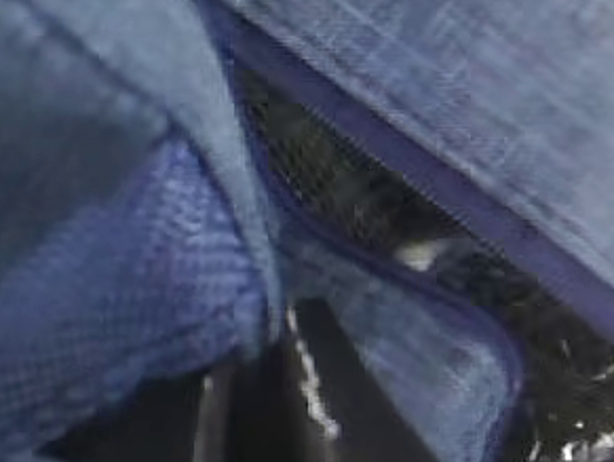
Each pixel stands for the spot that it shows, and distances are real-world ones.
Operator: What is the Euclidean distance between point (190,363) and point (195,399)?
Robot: 0.4 cm.
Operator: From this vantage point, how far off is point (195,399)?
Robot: 10.0 cm.
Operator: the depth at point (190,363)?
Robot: 10.2 cm.
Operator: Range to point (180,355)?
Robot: 10.1 cm.
